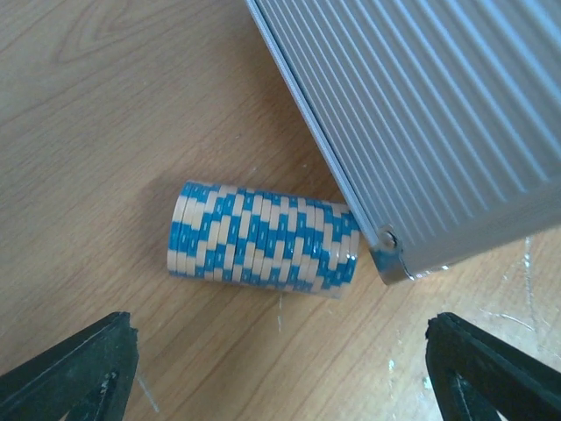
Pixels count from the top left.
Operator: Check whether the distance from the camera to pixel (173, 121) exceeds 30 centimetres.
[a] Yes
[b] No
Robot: b
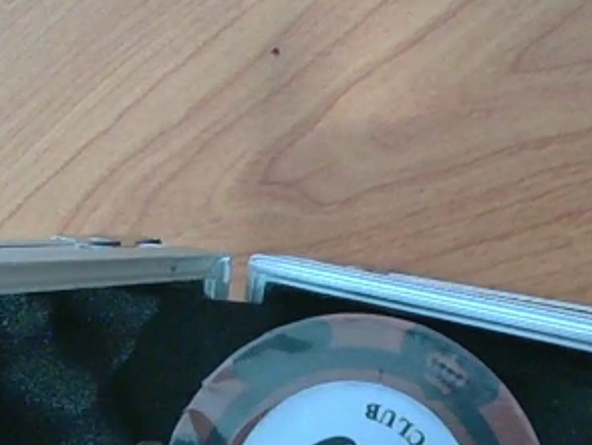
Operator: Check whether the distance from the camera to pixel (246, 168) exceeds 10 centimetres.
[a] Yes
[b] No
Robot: a
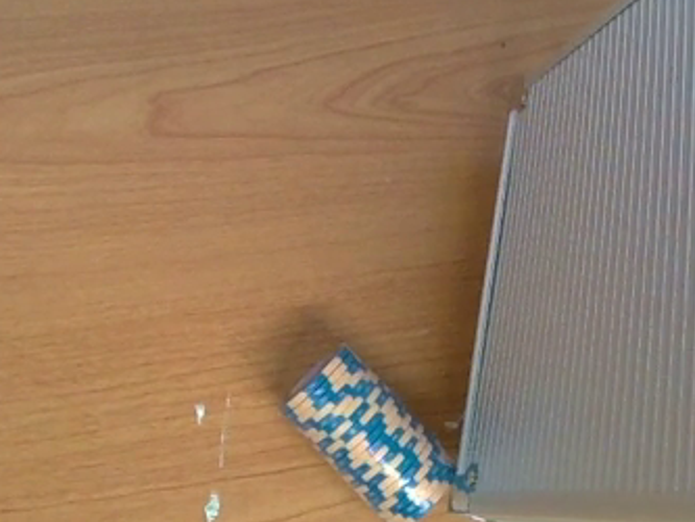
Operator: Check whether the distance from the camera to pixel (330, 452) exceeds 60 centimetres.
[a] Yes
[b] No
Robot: b
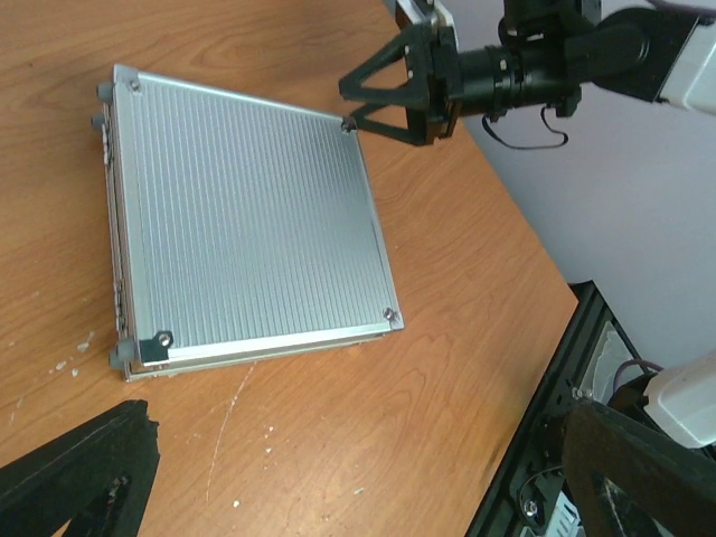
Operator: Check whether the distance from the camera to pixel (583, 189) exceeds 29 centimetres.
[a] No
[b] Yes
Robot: b
